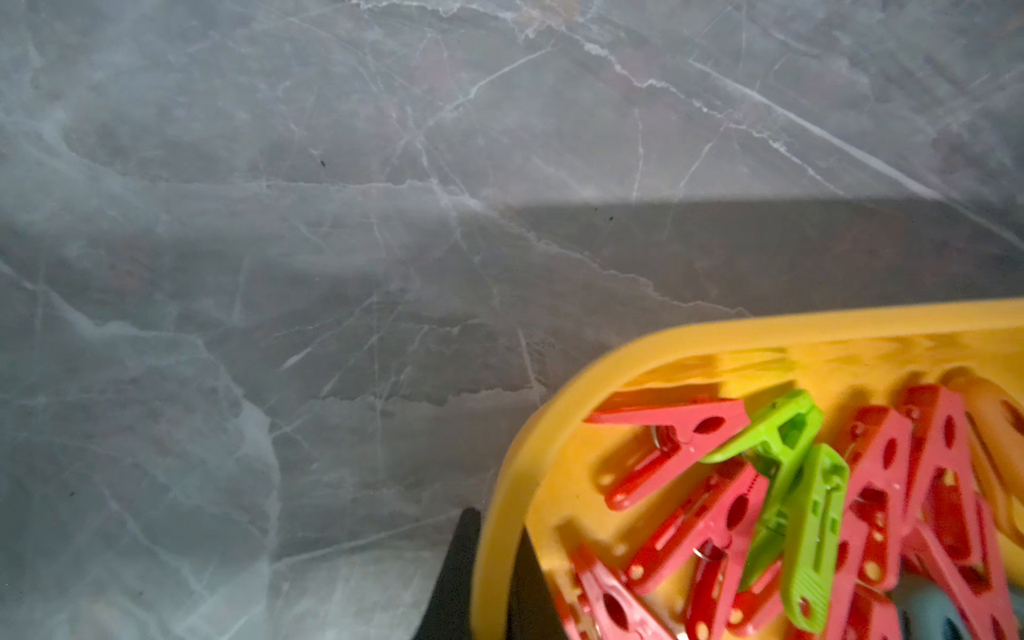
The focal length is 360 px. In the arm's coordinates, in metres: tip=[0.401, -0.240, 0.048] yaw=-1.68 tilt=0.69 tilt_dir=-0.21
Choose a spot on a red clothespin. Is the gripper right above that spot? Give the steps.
Red clothespin: pixel (691, 428)
Going straight down, the gripper lands at: (496, 523)
Gap right in the picture ~ 0.060 m
Gap up in the picture ~ 0.022 m
Picture right, in the arm's axes = (cos(yaw), sin(yaw)) = (cos(-1.68), sin(-1.68)) = (-0.109, -0.994)
Picture up, in the arm's axes = (-sin(yaw), cos(yaw)) = (0.994, -0.109)
Move = gap right * picture right + gap up * picture up = 0.060 * (-0.109, -0.994) + 0.022 * (0.994, -0.109) = (0.015, -0.062) m
Goal = tip + move = (0.401, -0.240) + (0.015, -0.062) = (0.416, -0.302) m
Length of the move = sqrt(0.015**2 + (-0.062)**2) = 0.064 m
Lined up (within 0.02 m)? 0.064 >= 0.02, so no
